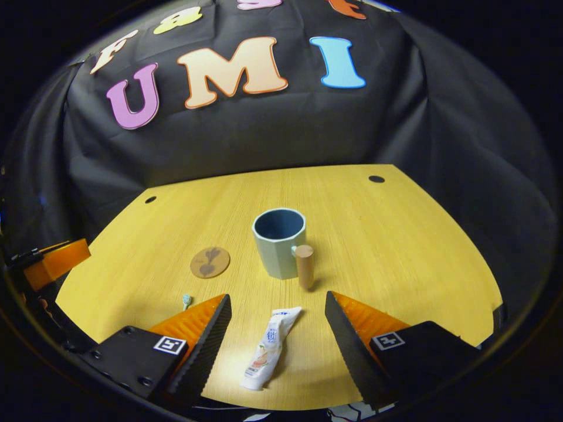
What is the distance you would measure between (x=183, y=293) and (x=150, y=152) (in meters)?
0.661

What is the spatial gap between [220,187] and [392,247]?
0.538 meters

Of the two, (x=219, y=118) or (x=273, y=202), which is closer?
(x=273, y=202)

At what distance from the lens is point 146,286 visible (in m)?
0.271

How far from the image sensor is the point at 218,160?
67.6 cm

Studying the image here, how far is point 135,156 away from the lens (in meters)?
0.589

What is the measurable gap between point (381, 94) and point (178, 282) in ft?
2.966

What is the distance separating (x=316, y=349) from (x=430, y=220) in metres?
0.401

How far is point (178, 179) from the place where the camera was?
70.1 centimetres

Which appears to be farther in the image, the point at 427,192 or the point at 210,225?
the point at 427,192

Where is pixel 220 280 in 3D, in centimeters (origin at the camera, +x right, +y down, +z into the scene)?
(-10.5, 13.5, 29.1)

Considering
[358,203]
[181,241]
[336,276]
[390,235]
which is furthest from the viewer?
[358,203]

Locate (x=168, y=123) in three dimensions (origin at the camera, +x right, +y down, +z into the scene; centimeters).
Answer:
(-42.3, -37.9, 54.0)

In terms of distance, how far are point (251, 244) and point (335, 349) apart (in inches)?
10.46

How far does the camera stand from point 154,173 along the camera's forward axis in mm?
660

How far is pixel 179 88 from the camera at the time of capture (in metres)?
0.461

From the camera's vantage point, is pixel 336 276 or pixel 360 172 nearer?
pixel 336 276

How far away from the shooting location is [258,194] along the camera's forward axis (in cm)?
53.8

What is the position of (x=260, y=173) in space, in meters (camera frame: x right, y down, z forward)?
(-0.078, -0.158, 0.677)

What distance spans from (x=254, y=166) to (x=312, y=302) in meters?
0.597

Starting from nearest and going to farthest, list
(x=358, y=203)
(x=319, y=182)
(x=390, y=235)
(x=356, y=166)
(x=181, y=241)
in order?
(x=390, y=235) < (x=181, y=241) < (x=358, y=203) < (x=319, y=182) < (x=356, y=166)

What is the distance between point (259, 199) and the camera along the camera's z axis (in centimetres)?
51.0

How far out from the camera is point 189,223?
444 millimetres
